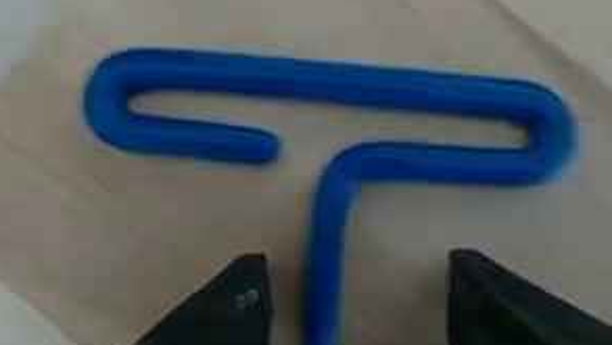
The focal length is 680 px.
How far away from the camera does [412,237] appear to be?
0.370 ft

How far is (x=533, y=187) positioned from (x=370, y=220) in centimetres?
2.8

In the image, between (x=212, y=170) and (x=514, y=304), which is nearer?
(x=514, y=304)

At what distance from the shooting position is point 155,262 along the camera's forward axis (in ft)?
0.368

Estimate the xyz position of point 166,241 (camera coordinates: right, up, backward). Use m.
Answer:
(-0.023, -0.011, -0.112)

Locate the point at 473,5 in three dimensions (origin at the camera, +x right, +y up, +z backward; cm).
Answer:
(2.8, 2.9, -11.6)

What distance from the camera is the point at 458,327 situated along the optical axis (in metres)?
0.099

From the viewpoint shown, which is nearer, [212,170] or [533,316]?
[533,316]

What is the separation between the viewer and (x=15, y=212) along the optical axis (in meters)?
0.113

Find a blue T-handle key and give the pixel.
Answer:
[341,82]

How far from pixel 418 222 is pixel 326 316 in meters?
0.022

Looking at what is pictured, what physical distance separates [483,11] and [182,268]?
0.067 m

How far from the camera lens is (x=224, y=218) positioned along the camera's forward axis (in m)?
0.113

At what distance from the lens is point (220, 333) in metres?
0.074

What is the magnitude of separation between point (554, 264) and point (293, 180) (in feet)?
0.148

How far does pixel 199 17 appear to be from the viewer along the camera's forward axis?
0.115 meters

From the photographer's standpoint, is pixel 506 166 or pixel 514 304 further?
pixel 506 166

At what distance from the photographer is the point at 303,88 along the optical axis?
0.111m
